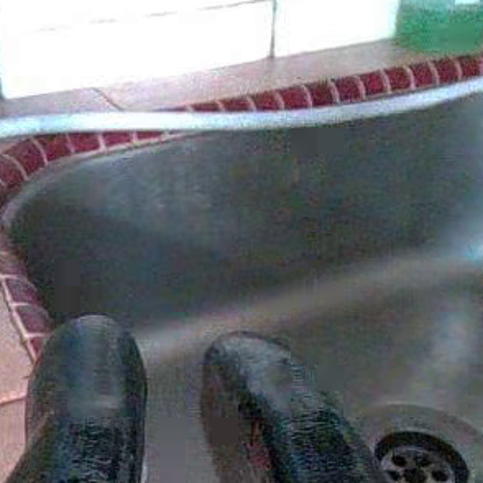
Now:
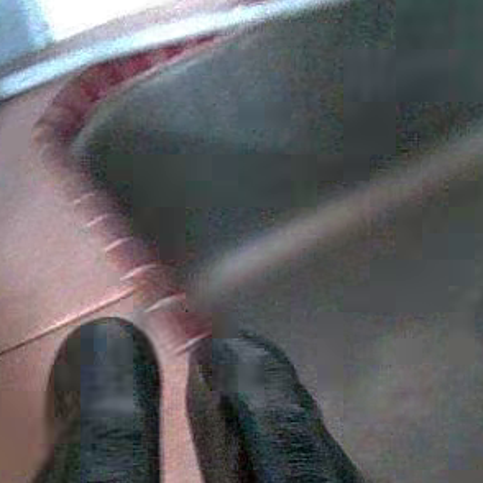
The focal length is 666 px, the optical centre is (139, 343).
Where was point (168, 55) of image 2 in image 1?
[114, 141]
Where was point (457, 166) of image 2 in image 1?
[353, 294]
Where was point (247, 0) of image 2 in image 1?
[194, 109]
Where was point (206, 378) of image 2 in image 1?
on the gripper
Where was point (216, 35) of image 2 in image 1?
[162, 133]
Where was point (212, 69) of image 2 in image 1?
[150, 164]
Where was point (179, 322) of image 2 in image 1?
hidden
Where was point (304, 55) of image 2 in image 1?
[236, 168]
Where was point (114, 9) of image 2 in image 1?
[65, 81]
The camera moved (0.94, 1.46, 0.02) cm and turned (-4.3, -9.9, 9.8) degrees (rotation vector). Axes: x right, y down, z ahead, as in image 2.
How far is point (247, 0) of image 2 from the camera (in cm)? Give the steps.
Match in image 1: (194, 109)
Lens distortion: small
With the camera's turn undone = (194, 109) rotated by (4.3, 9.9, -9.8) degrees = (268, 28)
Parallax in y = 28 - 0 = 28 px
Pixels from centre = 28 - 343 = -315 px
Depth = (focal length * move down - pixels from centre * move ahead) / parallax = (666 * 1.46 - (-315) * 0.02) / 28 = (972.36 - (-6.3)) / 28 = 978.66 / 28 = 35.0 cm
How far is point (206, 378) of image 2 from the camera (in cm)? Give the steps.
Match in image 1: it moves with the camera, so can't triangulate
Estimated depth: about 8.8 cm
